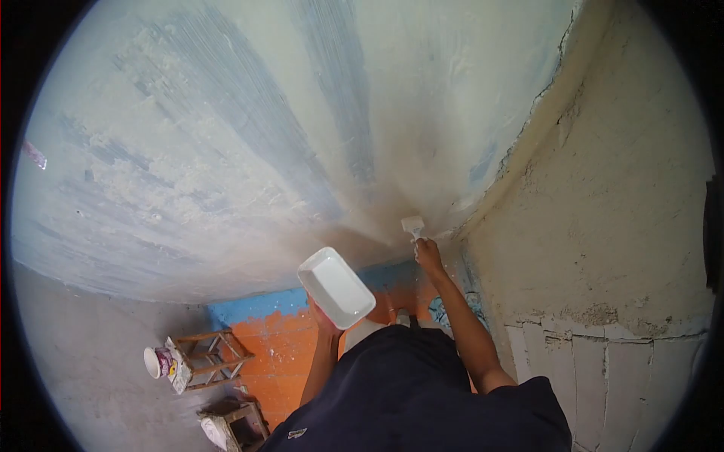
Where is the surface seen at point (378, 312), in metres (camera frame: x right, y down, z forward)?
(0.075, 0.529, 1.508)

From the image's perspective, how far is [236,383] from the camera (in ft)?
4.89

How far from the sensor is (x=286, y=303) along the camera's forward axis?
1.62 m

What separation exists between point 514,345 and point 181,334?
2.48 m

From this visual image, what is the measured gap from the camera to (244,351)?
1.56 metres

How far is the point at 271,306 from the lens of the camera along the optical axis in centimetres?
162.6

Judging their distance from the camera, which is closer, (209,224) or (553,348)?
(209,224)

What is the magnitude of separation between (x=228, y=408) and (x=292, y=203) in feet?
6.72

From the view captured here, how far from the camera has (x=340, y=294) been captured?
591 millimetres

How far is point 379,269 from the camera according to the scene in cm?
160.5

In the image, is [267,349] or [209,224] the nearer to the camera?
[209,224]

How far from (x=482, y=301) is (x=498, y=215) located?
0.70 metres

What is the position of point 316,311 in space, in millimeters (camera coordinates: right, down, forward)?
(-126, 189, 540)

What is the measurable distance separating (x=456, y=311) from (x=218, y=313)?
197.9cm

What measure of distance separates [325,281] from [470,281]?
1201 mm

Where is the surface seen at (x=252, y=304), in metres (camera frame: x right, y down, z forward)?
(-0.924, 0.565, 1.650)

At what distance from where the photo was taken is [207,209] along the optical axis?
1.429ft

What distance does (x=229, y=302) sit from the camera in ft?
5.57

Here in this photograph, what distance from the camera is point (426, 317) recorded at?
1477 millimetres

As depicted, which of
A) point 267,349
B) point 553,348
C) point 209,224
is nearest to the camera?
point 209,224

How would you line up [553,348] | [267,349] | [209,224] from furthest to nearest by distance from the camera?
[267,349], [553,348], [209,224]

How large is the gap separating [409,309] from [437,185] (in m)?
1.10
